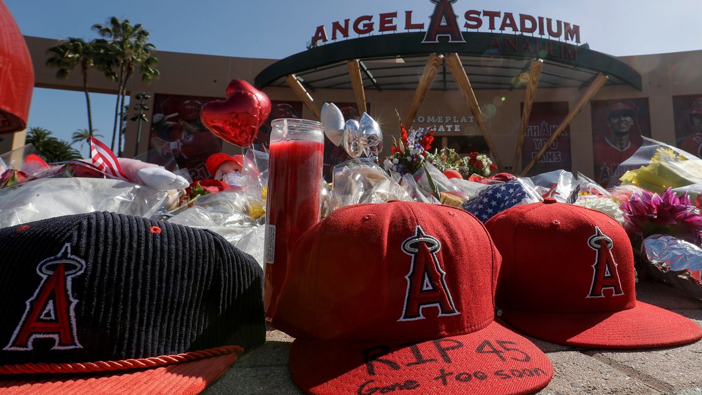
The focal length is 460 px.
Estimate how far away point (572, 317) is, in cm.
43.2
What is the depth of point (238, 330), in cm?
39.3
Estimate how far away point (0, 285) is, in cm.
32.1
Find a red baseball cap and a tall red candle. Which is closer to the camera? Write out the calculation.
Red baseball cap: at (401, 306), depth ≈ 35.1 cm
Tall red candle: at (290, 196), depth ≈ 47.9 cm
Depths: 35.1 < 47.9
Closer: red baseball cap
